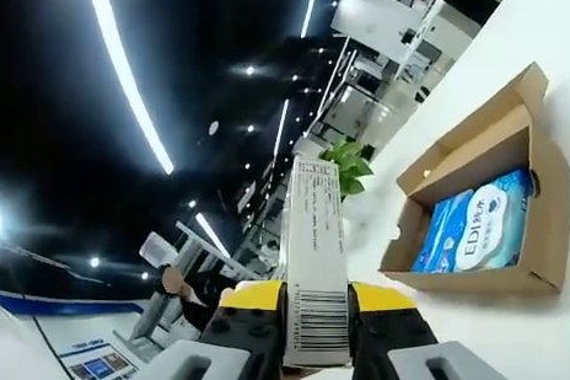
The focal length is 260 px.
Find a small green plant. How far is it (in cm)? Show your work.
Location: (345, 153)
Endpoints: (337, 144), (363, 189)
Span in the image = √((363 - 337)² + (189 - 144)²) = 52 px
True span ≈ 20.0 cm
Distance = focal length · true span / span in the image = 260 · 20.0 / 52 = 100.0 cm
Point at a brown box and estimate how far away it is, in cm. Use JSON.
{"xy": [501, 138], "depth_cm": 24.4}
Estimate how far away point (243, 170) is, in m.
5.058
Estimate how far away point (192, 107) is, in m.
2.889
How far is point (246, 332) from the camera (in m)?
0.068
